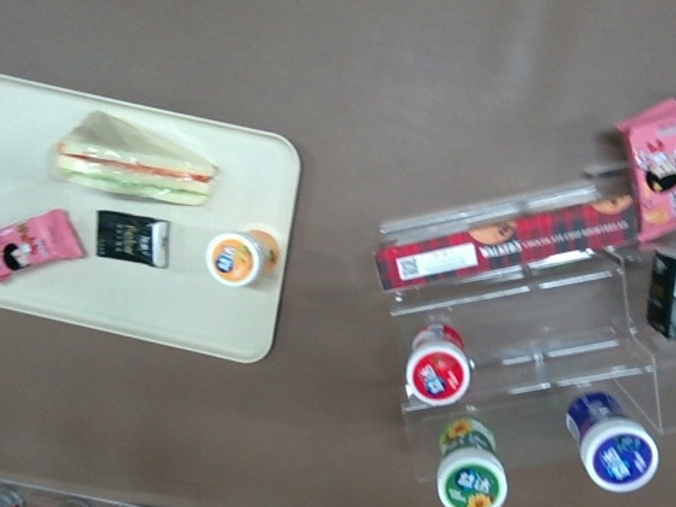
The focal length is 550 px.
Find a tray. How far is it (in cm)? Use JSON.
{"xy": [173, 306], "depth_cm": 65.8}
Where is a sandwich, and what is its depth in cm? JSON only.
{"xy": [107, 154], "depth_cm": 56.8}
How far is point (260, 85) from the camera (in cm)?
59.3
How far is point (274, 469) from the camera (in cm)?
70.4
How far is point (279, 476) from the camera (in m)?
0.706
